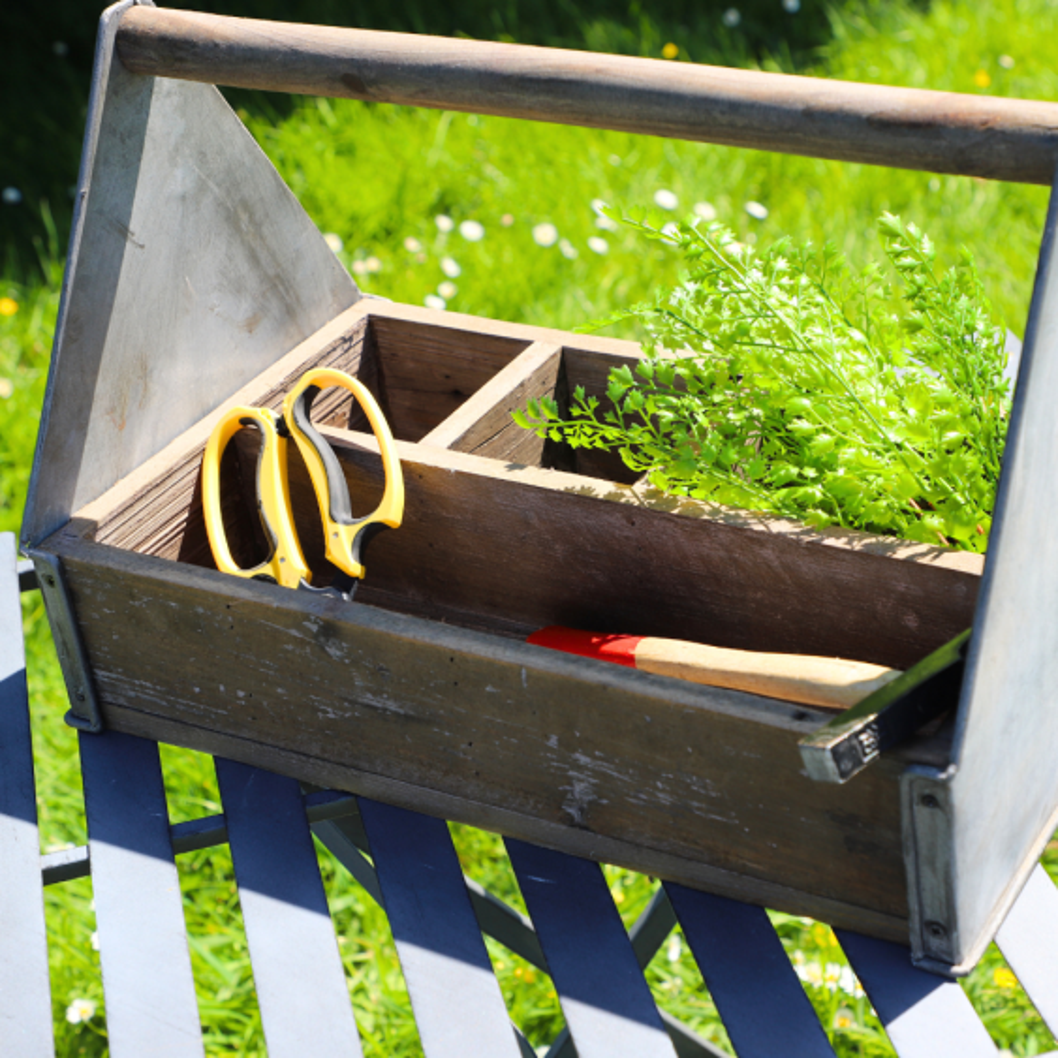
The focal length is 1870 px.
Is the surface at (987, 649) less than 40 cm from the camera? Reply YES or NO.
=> NO
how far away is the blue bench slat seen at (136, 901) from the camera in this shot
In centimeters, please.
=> 78.1 cm
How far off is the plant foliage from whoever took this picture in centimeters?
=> 77.4 cm
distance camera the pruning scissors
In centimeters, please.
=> 85.0 cm
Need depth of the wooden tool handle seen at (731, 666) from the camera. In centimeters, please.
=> 75.8 cm
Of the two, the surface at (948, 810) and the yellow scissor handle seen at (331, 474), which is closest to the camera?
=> the surface at (948, 810)
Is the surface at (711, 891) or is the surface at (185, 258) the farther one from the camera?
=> the surface at (185, 258)
